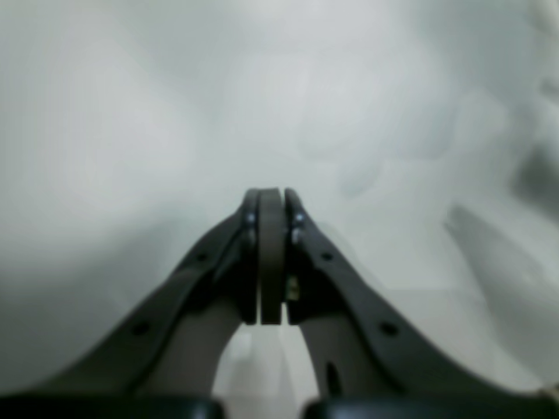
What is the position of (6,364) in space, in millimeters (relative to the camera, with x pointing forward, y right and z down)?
(174, -159, 90)

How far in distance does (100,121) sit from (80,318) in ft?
0.38

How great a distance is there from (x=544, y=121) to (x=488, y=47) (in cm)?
4.4

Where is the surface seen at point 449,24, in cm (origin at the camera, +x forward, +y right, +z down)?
(16.1, 8.5, -9.2)

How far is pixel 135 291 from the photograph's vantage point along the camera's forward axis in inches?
6.97

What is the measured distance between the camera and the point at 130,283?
0.18m

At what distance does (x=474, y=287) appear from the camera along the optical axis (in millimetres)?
154

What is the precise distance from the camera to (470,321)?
0.15m

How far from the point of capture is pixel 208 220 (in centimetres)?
17.4

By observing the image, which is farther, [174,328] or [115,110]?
[115,110]

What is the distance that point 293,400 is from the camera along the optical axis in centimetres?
16.5

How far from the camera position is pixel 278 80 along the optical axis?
17.2 centimetres

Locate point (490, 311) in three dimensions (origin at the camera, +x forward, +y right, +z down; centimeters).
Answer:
(15.2, 10.0, 4.8)

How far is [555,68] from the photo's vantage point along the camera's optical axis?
0.497 feet

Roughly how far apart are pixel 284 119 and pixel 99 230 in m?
0.12

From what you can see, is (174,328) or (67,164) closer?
(174,328)

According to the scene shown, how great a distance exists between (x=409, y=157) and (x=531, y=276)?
0.256 feet

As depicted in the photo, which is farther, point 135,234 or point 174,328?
point 135,234

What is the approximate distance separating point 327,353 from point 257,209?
0.05 metres

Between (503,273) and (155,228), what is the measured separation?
0.590ft

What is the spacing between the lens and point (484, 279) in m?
0.15
